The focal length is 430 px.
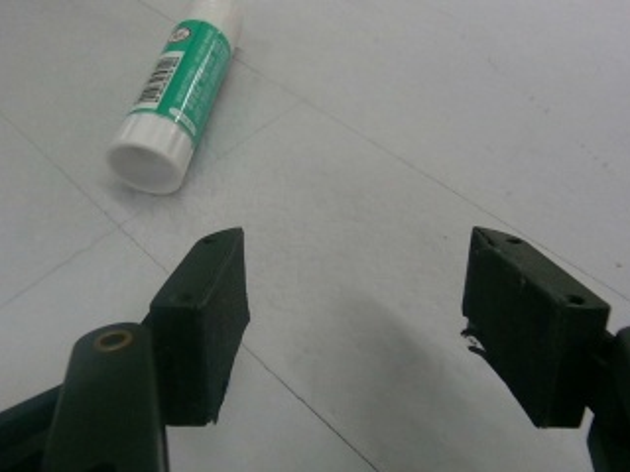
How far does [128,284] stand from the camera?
0.133m

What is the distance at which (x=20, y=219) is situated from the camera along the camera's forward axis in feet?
0.475

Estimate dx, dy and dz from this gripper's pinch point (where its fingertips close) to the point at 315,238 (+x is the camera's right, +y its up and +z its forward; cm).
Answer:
(-0.9, 0.7, 3.3)

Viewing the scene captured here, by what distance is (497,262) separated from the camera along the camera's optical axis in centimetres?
8.4

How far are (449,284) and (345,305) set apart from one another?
35 mm

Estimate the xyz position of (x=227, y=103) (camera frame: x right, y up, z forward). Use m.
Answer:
(-0.037, 0.057, 0.182)

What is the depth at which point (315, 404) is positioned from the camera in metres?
0.116

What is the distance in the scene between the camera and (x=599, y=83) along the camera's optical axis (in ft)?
0.669

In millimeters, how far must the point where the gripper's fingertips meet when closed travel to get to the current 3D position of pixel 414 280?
35

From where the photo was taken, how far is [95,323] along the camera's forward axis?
125 millimetres

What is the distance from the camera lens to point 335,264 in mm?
140

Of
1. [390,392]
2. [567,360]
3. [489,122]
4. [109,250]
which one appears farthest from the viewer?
[489,122]

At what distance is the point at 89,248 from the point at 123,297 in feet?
0.075

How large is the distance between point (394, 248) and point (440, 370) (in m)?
0.042

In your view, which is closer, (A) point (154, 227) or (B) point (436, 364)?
(B) point (436, 364)

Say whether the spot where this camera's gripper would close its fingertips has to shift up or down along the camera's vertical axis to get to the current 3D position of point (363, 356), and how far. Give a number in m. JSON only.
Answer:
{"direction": "down", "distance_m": 0.027}

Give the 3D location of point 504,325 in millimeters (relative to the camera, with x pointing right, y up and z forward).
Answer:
(37, -17, 83)

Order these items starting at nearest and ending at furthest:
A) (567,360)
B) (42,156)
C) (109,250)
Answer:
(567,360) → (109,250) → (42,156)

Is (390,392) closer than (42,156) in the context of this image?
Yes

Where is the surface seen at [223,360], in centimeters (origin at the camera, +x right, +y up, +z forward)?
(-1.7, -2.3, 8.0)

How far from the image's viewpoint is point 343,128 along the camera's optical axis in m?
0.176

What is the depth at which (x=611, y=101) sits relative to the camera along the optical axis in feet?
0.645

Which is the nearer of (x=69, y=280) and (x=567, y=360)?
(x=567, y=360)

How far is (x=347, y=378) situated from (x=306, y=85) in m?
0.129

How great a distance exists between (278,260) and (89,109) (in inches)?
4.25

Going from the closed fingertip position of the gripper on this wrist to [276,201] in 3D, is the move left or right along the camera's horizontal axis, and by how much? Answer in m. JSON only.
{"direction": "left", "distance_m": 0.023}

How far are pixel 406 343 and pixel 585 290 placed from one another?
62 millimetres
